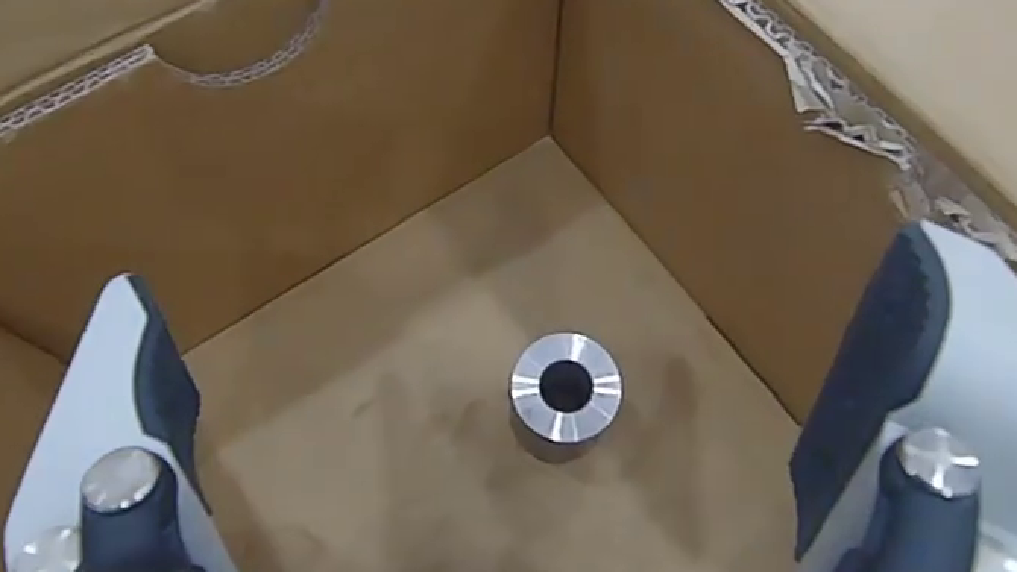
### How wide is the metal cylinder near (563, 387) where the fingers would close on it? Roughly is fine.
~4 cm

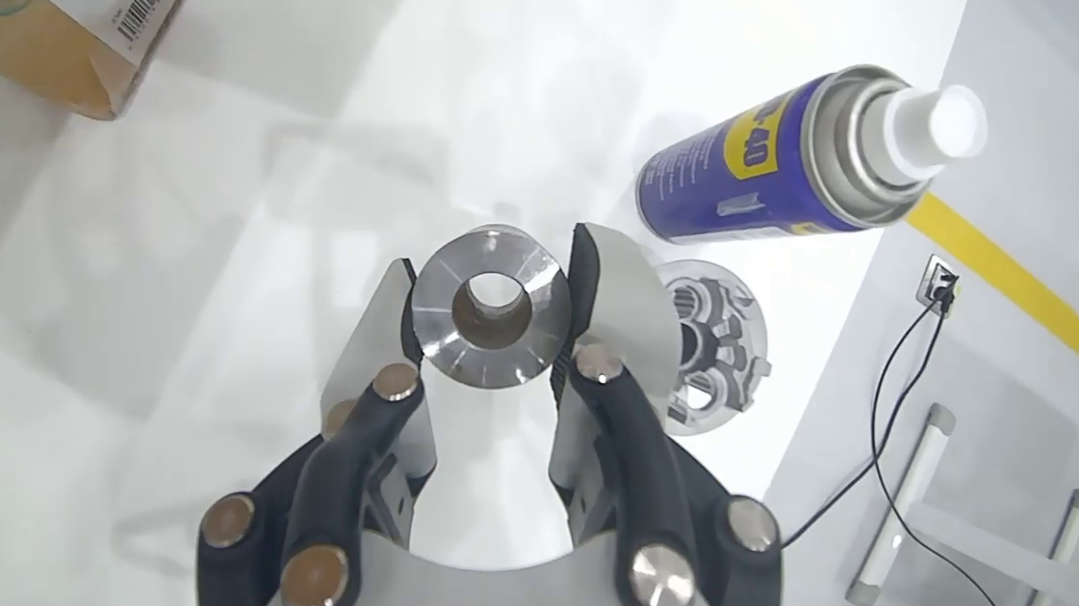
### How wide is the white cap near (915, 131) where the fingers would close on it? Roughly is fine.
~3 cm

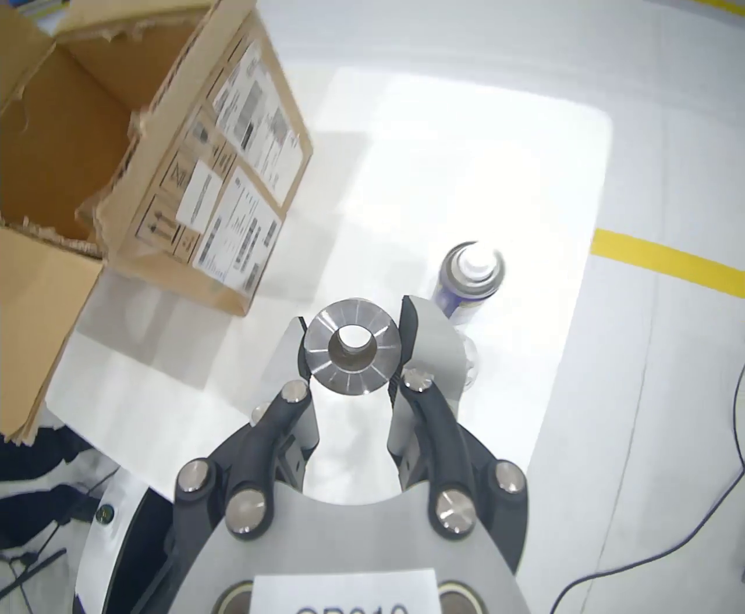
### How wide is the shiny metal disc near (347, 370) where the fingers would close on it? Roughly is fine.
~4 cm

